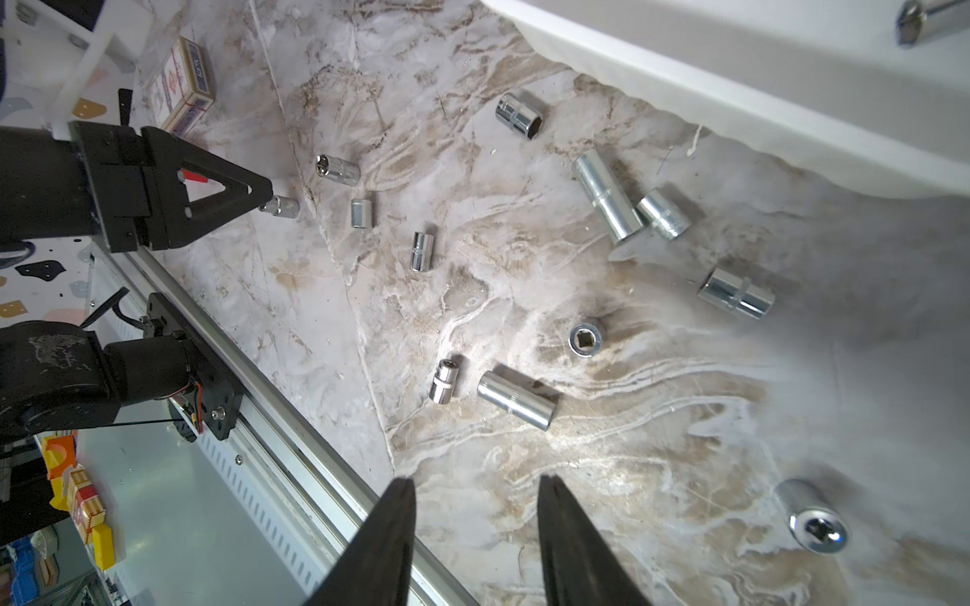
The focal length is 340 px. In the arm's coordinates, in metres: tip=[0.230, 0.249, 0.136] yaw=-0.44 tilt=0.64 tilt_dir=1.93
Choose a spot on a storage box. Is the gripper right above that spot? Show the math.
Storage box: at (735, 95)
Going straight down, the gripper lands at: (576, 386)
Gap right in the image: about 0.062 m
Gap up in the image: about 0.112 m
Image right, in the arm's axes = (cos(yaw), sin(yaw)) = (cos(-0.44), sin(-0.44)) = (0.905, -0.426)
Image up, in the arm's axes = (-sin(yaw), cos(yaw)) = (0.426, 0.905)
Move = gap right * image right + gap up * image up = 0.062 * (0.905, -0.426) + 0.112 * (0.426, 0.905) = (0.104, 0.075) m
New position = tip + move = (0.230, 0.249) + (0.104, 0.075) = (0.334, 0.324) m
Distance to move = sqrt(0.104^2 + 0.075^2) = 0.128 m
Lined up (within 0.02 m)? 0.128 >= 0.02, so no
